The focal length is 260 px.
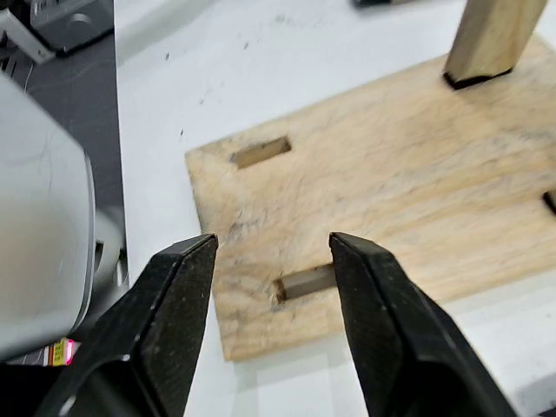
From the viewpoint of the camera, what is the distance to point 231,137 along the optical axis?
19.0 cm

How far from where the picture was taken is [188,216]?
0.629 ft

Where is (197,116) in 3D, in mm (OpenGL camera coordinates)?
(-68, 94, -231)

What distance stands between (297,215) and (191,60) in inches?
8.38

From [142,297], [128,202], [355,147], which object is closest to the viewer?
[142,297]

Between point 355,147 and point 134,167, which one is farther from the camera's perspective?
point 134,167

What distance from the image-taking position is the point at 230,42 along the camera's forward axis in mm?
256

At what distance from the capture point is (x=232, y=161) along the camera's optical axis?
180 mm

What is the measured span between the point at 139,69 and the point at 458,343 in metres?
0.34

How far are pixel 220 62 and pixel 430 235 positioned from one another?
23.5 cm

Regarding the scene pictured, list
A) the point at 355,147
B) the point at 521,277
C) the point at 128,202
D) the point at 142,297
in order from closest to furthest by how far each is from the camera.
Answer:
1. the point at 142,297
2. the point at 521,277
3. the point at 355,147
4. the point at 128,202

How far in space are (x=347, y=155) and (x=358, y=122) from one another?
2.6 centimetres

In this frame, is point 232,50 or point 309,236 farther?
point 232,50

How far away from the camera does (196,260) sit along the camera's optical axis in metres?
0.08

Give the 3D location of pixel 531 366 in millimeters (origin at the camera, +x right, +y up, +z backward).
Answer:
(118, -65, -119)

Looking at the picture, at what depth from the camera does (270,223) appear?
15.4 centimetres

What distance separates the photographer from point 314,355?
0.454 ft

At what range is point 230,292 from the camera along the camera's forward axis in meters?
0.14

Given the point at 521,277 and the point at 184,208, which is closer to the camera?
the point at 521,277

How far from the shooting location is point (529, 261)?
0.404ft

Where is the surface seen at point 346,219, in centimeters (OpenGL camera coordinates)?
(3.9, 0.3, -14.5)

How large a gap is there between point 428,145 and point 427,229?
0.05 m

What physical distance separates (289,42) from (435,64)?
129 mm
